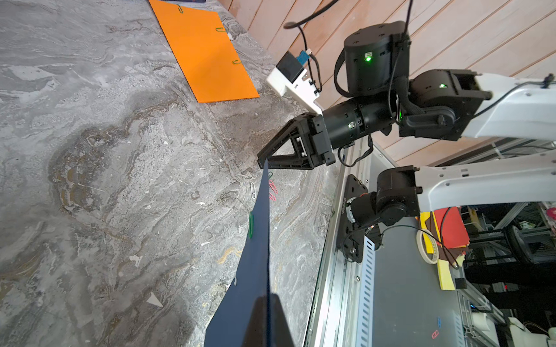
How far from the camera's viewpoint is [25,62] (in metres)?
0.245

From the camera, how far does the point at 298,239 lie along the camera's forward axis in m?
0.382

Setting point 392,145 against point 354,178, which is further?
point 392,145

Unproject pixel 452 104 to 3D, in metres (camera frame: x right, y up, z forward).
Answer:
(0.198, 0.074, 0.261)

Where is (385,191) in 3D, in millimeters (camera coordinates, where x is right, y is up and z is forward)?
(199, -32, 412)

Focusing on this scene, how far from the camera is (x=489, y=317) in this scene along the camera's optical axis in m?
0.697

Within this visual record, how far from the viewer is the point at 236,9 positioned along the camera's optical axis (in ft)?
1.878

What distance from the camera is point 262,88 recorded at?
0.484m

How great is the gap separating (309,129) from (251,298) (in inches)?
8.70

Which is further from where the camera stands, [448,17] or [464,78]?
[448,17]

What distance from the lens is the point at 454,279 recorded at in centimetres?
65.9

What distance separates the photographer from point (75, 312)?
0.191m

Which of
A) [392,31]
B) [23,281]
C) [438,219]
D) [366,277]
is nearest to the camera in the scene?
[23,281]

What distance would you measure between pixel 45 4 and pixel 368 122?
460 mm

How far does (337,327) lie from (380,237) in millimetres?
228

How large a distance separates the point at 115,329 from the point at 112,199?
128mm

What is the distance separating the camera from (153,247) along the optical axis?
0.817 feet
